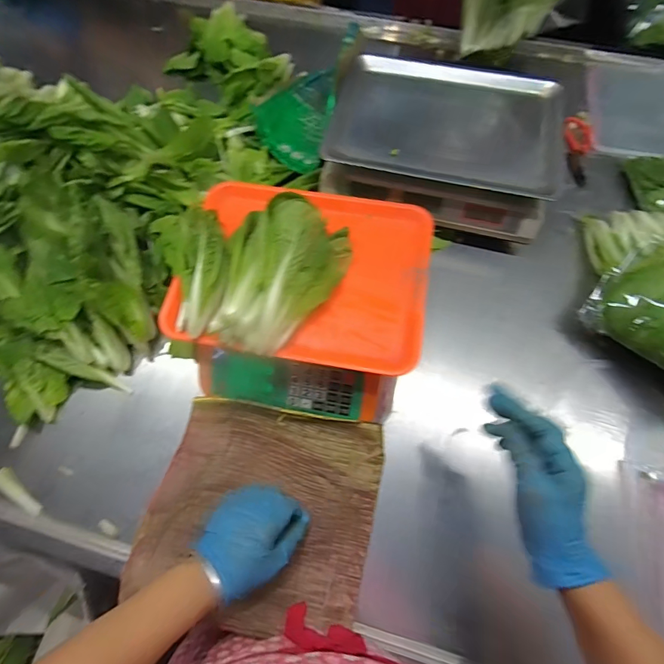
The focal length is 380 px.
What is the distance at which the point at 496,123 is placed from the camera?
2.678ft

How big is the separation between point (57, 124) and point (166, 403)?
1.410 feet

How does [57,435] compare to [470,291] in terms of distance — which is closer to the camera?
[57,435]

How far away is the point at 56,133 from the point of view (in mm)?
536

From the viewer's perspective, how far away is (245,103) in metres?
0.687

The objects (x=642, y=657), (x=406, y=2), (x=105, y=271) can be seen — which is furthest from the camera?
(x=406, y=2)

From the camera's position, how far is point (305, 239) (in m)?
0.423

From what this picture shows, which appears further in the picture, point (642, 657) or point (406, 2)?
point (406, 2)

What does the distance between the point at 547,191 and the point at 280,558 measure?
56.4 cm

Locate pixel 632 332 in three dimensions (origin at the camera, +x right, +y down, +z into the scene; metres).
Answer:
(0.388, 0.001, 0.485)

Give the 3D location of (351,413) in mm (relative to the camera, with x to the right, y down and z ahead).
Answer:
(25, 103, 474)

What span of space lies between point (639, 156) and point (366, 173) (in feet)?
1.553

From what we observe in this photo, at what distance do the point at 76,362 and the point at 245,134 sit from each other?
1.542 ft

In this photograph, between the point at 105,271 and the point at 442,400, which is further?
the point at 442,400

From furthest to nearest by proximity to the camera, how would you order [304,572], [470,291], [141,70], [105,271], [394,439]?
[141,70] > [394,439] > [470,291] > [105,271] > [304,572]

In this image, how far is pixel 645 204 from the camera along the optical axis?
60.1cm

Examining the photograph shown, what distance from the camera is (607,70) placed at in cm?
75.0

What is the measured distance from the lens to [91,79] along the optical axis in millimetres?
1118

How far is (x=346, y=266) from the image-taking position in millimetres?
462

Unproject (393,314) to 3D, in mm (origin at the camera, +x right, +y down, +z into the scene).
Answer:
(73, -20, 441)

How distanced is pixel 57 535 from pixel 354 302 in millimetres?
462

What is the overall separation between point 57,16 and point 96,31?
0.106 m

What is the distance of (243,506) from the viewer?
1.363 feet
